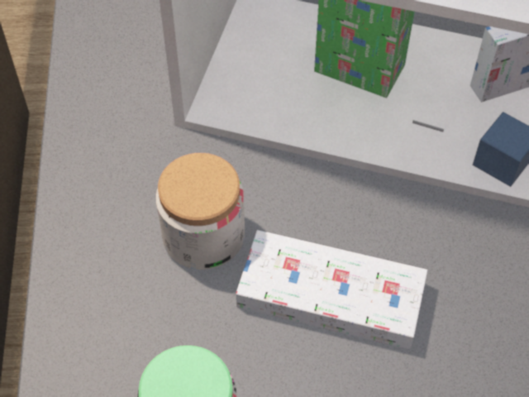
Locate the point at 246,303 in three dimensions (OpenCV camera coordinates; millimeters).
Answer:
(-18, 104, 956)

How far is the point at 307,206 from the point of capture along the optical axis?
1038 mm

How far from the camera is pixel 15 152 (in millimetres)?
1926

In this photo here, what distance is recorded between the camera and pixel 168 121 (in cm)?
110.4

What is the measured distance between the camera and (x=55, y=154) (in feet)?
3.535

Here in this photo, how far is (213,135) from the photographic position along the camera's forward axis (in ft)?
3.584

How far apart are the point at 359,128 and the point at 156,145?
230 mm

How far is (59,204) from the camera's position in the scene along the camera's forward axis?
1039mm

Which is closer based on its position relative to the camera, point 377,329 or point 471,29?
point 377,329

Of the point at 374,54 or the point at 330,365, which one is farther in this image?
the point at 374,54

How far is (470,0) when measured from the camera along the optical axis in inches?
33.28

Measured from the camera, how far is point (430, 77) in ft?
3.688

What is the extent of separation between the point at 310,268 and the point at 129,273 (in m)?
0.188

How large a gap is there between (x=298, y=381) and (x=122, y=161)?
0.324 m

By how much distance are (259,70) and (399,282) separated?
32.4cm

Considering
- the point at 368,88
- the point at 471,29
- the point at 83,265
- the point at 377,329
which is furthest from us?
the point at 471,29

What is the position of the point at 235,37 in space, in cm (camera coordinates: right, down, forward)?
(-3.4, -19.4, 116.0)

